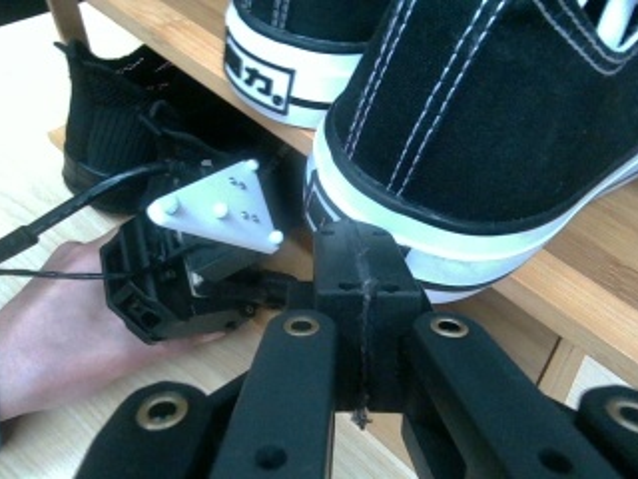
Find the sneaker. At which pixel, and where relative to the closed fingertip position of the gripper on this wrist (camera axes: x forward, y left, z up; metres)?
(521, 120), offset (-0.002, -0.046, 0.036)

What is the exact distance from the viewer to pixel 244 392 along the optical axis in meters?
0.058

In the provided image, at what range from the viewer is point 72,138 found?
0.300 m

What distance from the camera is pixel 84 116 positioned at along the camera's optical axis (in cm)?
28.7

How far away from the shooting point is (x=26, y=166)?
0.365 m

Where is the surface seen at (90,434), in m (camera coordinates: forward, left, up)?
(0.258, 0.139, -0.118)

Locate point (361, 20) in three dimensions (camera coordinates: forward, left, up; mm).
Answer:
(140, -14, 70)

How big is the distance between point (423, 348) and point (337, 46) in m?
0.108

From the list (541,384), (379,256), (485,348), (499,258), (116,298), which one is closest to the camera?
(485,348)

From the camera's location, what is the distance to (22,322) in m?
0.211

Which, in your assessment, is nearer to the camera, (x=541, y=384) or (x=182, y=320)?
(x=182, y=320)

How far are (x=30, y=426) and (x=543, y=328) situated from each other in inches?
14.63

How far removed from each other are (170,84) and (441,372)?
322mm

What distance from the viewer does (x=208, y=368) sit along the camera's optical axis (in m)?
0.293

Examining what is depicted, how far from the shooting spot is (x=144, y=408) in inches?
2.24

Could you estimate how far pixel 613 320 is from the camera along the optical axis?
0.136 metres

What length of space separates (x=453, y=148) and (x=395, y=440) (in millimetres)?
226
